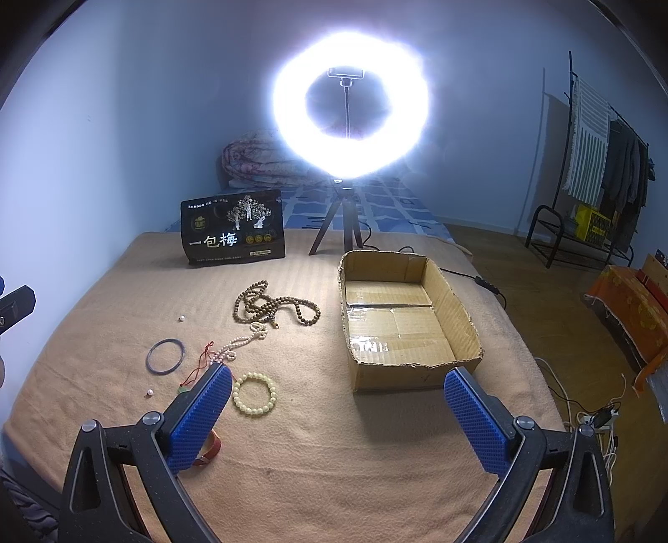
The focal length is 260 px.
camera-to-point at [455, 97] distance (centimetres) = 125.7
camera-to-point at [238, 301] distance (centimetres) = 42.8
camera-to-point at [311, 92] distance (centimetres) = 38.2
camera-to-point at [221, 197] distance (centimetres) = 49.0
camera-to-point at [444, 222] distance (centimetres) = 183.9
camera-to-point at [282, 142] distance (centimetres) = 106.8
